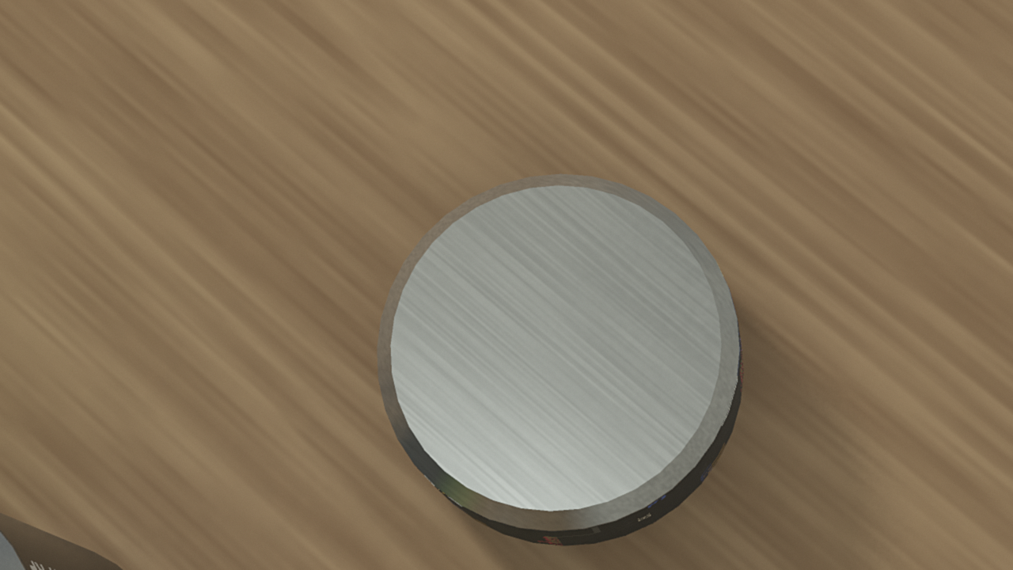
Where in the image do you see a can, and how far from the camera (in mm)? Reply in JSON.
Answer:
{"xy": [561, 359], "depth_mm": 535}

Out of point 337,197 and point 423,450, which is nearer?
point 423,450

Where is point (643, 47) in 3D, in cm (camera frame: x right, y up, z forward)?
(3.5, 6.0, 58.8)

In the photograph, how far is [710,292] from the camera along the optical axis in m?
0.534

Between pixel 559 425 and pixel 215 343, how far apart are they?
0.333ft

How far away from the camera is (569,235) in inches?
21.34

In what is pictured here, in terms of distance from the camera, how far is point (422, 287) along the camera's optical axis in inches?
21.40

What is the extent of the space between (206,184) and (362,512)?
0.312 feet

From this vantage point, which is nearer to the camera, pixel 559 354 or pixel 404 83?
pixel 559 354

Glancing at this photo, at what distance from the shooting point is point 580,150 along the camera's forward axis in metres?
0.583

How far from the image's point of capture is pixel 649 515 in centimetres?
54.1

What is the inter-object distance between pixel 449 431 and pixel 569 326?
0.121ft

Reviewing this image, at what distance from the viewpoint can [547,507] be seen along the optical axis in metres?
0.527

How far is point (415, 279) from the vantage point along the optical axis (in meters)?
0.544

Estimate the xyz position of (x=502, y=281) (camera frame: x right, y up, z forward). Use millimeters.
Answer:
(-1, 1, 541)

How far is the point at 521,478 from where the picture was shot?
53.0cm

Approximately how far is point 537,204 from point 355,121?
70mm

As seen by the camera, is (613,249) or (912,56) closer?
(613,249)
